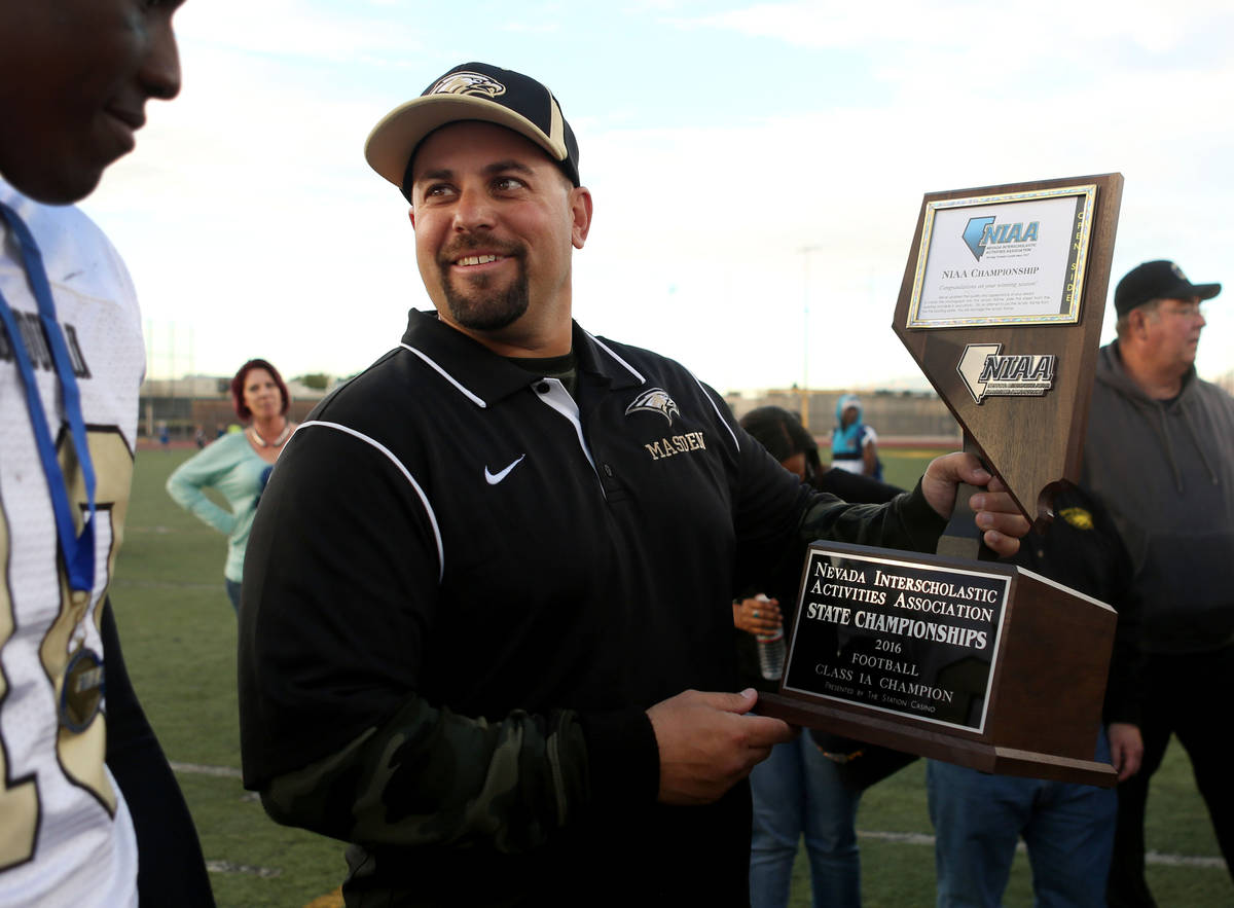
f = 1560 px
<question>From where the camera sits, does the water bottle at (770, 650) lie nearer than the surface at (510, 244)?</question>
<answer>No</answer>
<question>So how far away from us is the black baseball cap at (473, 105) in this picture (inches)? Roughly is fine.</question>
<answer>Around 68 inches</answer>
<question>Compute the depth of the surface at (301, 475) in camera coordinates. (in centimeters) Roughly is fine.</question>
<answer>Around 155 centimeters</answer>
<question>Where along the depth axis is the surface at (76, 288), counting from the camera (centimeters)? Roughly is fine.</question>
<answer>Around 124 centimeters</answer>
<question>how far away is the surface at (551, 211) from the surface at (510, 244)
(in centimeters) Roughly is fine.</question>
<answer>Around 8 centimeters</answer>
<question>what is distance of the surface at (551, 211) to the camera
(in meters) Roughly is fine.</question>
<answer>Around 1.83 meters</answer>
